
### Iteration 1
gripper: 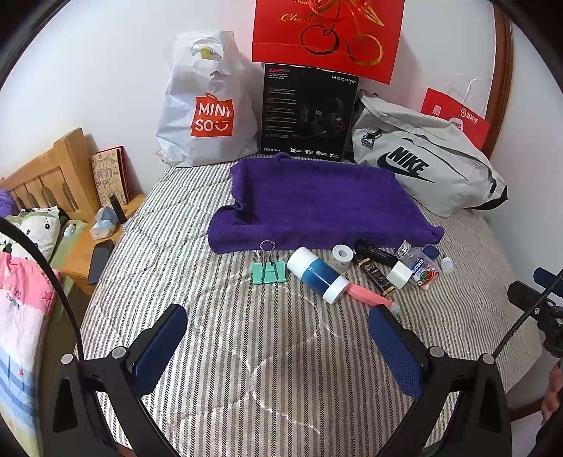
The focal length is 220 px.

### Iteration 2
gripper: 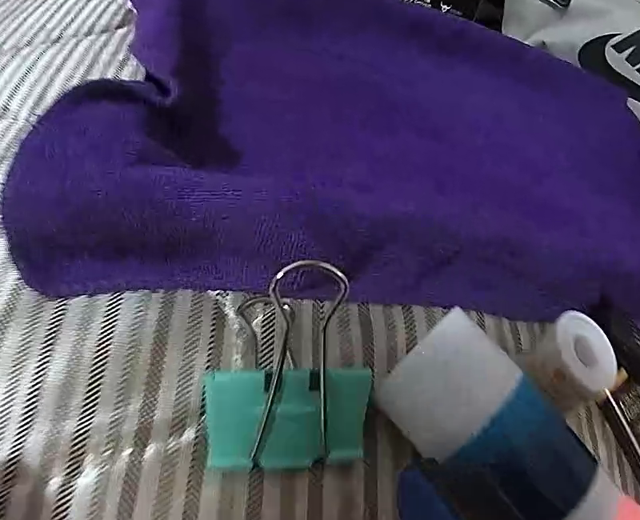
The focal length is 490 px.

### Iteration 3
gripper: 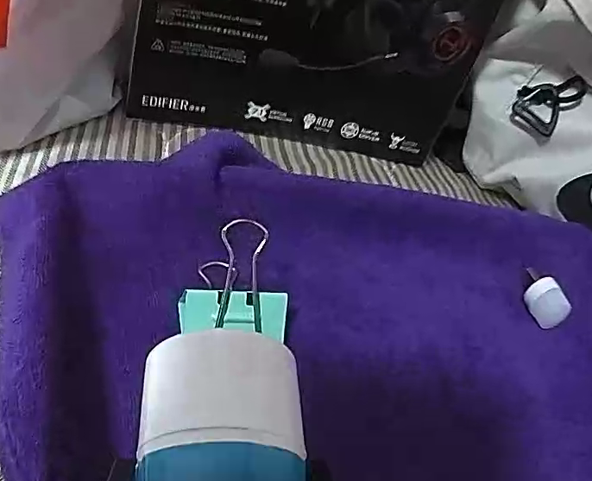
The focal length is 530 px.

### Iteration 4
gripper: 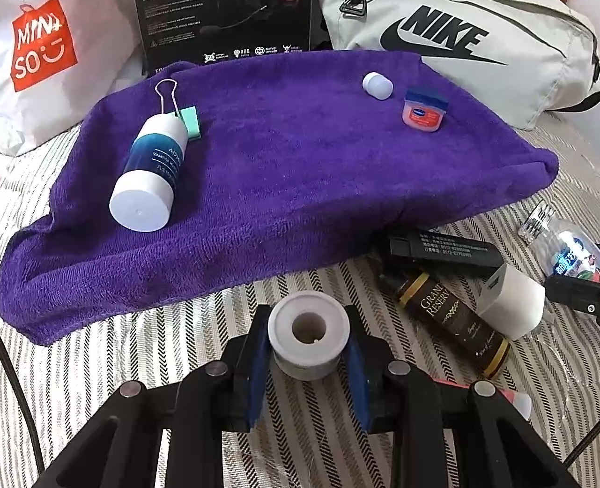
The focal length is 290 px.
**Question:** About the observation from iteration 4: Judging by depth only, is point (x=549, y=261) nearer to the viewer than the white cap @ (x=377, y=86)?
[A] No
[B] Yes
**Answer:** B

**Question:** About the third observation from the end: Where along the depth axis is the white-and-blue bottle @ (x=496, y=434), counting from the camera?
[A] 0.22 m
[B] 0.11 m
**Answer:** B

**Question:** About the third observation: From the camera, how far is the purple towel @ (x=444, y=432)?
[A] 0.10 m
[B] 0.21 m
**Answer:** B

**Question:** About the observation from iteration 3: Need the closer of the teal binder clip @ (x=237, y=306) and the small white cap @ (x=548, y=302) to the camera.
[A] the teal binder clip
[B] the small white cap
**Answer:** A

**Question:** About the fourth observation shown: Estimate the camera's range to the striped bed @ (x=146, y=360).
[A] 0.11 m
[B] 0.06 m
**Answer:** A

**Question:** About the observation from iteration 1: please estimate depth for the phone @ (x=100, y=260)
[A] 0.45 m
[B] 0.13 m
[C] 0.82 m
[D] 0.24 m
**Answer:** A

